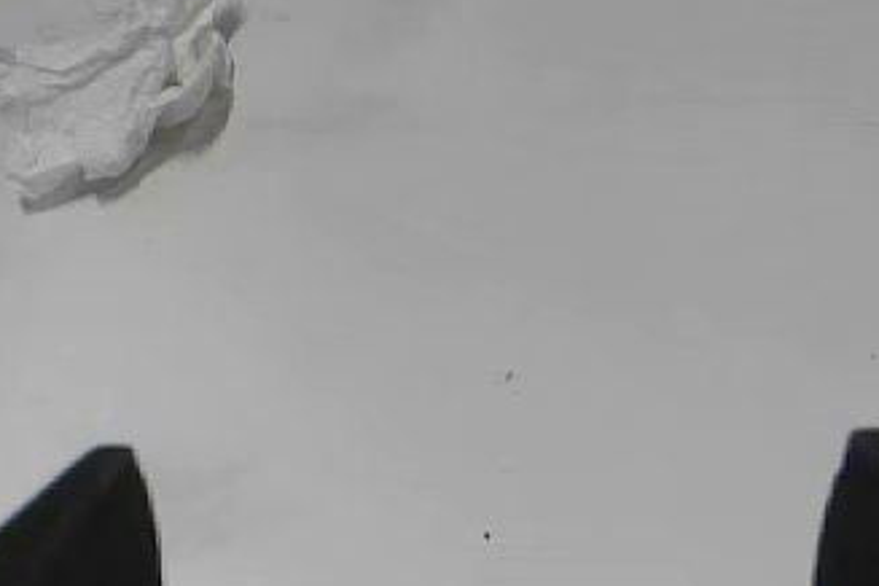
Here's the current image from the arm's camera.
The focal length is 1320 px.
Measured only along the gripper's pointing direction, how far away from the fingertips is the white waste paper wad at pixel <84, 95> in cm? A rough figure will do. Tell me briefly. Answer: 33 cm.
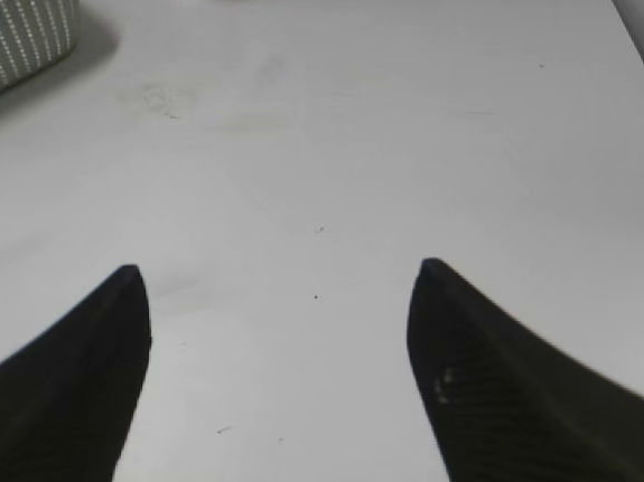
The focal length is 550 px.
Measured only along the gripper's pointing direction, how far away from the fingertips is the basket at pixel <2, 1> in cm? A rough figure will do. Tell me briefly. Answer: 35 cm.
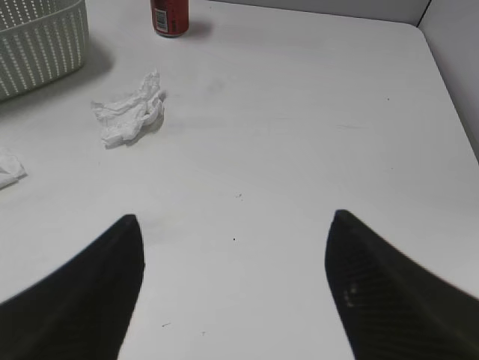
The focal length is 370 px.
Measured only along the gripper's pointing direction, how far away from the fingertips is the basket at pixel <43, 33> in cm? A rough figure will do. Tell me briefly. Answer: 36 cm.
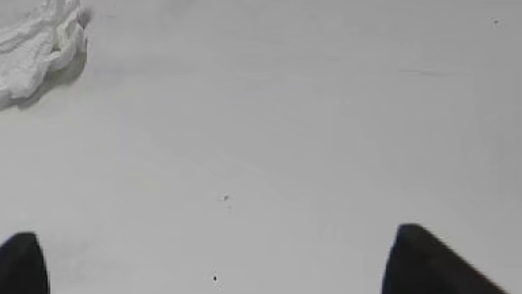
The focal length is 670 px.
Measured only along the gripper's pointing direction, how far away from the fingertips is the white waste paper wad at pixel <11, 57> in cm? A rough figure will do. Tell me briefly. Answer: 33 cm.
